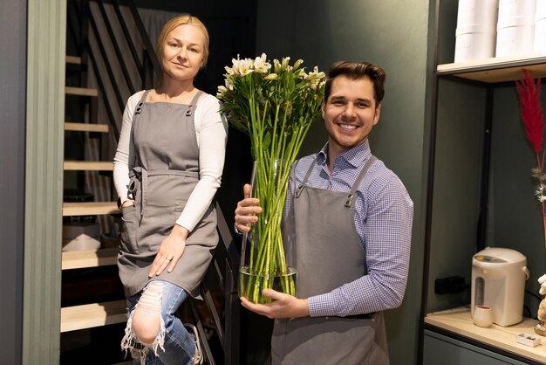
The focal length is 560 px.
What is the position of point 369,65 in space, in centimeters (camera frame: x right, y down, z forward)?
(31, -37, 180)

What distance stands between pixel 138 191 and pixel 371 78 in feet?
3.31

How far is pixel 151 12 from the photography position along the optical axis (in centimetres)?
480

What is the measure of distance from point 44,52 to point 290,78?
92cm

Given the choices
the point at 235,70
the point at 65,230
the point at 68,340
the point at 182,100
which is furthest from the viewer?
the point at 68,340

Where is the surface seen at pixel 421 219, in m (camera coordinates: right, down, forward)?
(0.60, 0.15, 2.28)

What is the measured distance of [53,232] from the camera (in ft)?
6.84

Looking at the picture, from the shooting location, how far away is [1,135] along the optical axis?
2025mm

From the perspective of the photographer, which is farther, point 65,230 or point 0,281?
point 65,230

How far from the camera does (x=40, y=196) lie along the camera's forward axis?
206 centimetres

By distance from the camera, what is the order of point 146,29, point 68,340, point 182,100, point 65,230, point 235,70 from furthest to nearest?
point 146,29 → point 68,340 → point 65,230 → point 182,100 → point 235,70

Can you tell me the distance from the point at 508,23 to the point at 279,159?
1024mm

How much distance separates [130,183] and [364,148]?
957 mm

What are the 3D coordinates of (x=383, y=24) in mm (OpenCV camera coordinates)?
(480, -685, 2447)

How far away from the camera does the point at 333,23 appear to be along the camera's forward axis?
276cm

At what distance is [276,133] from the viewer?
1.97 metres

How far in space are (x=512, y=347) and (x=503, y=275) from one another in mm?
312

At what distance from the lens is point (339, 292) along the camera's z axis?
1.71m

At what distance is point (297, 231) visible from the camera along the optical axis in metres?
1.88

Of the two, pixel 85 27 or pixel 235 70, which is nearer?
pixel 235 70

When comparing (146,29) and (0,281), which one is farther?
(146,29)

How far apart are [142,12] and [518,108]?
3.35 metres

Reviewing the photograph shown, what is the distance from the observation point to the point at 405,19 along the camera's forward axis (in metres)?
2.33
